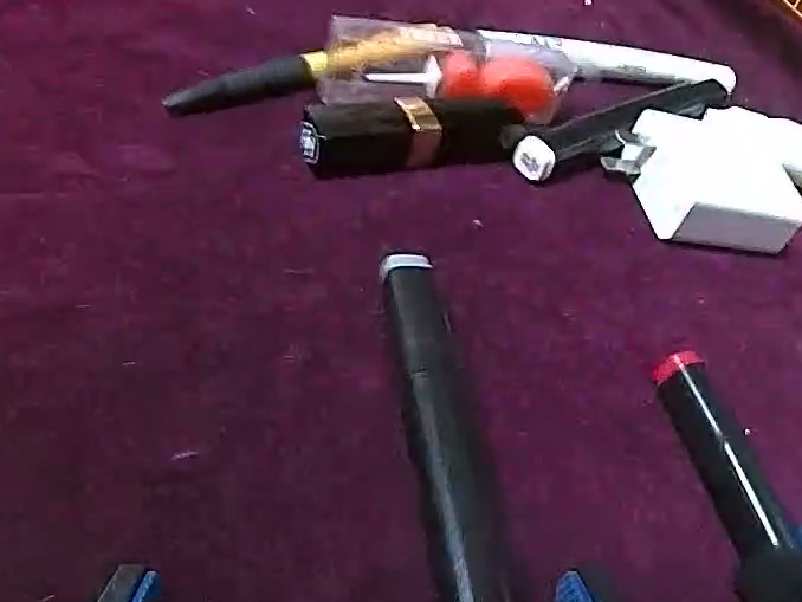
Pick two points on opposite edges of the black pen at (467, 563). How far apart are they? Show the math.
Physical span ~ 1.6 cm
Endpoints: (435, 570), (508, 556)
Span in the image = sqrt((508 - 435)**2 + (570 - 556)**2) = 74 px
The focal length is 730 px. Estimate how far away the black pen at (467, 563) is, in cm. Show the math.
Distance from the camera = focal length * physical span / span in the image = 730 * 1.6 / 74 = 15.8 cm
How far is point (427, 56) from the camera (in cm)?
23.0
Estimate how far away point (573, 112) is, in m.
0.262
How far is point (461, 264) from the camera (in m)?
0.206
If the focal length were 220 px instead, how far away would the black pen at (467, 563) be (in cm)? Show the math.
Distance from the camera = focal length * physical span / span in the image = 220 * 1.6 / 74 = 4.8 cm
